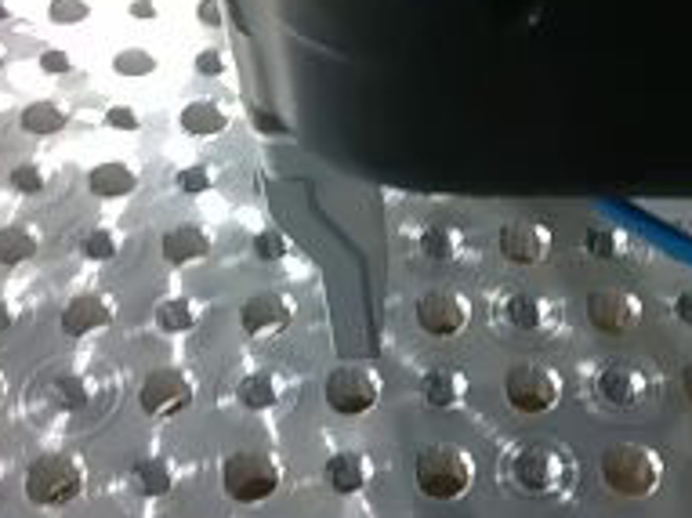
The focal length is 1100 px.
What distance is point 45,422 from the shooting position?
6.86 inches

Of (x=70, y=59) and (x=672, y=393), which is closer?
(x=672, y=393)

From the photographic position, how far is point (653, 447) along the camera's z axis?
0.534ft

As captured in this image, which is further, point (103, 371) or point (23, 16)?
point (23, 16)

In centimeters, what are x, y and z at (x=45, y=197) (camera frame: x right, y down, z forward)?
(-5.1, -1.1, 19.9)

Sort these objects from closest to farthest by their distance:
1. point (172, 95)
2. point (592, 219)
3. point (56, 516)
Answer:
point (56, 516) < point (592, 219) < point (172, 95)

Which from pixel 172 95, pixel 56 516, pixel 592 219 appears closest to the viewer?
pixel 56 516

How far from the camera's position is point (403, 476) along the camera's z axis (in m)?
0.164

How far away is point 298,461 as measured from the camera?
0.167m

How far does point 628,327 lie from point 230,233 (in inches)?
2.72

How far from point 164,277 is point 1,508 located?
0.143 ft

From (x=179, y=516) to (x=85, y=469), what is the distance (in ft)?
0.054

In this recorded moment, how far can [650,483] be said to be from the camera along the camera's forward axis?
0.524 ft

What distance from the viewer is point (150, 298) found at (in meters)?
0.185

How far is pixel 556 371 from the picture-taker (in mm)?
171

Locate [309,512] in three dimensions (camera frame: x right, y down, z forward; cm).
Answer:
(-0.5, 3.7, 16.2)

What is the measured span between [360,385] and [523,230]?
4.0cm

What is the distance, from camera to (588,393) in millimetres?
169

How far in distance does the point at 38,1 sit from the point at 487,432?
0.127 m

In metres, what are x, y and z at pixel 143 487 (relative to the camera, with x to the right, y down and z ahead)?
(-0.029, 0.033, 0.167)

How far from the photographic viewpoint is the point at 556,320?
0.177 m

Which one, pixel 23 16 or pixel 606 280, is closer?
pixel 606 280
